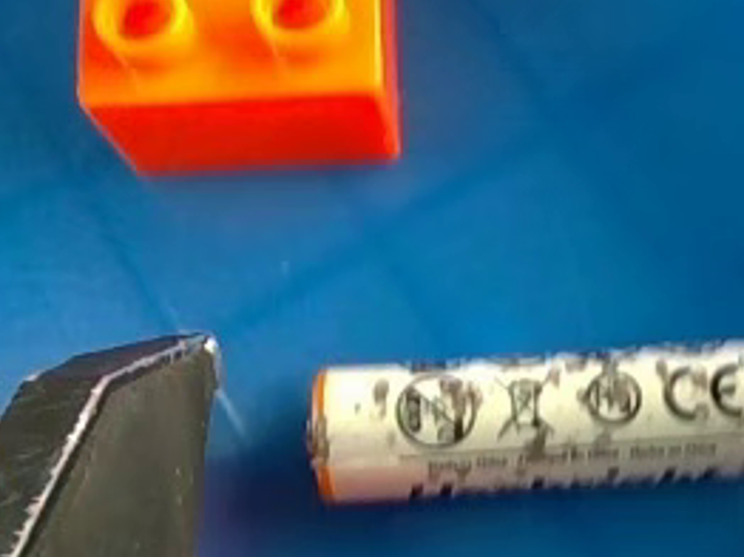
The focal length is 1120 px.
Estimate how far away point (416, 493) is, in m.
0.107
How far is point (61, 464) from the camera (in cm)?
7.2
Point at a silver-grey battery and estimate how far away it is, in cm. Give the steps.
Position in the image: (555, 427)
Edges: (546, 358), (555, 486)
Span in the image = √((555 - 546)² + (486 - 358)²) = 128 px
Actual span ≈ 1.2 cm
Distance from the camera = focal length · actual span / span in the image = 1120 · 1.2 / 128 = 10.5 cm
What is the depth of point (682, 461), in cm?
10.8
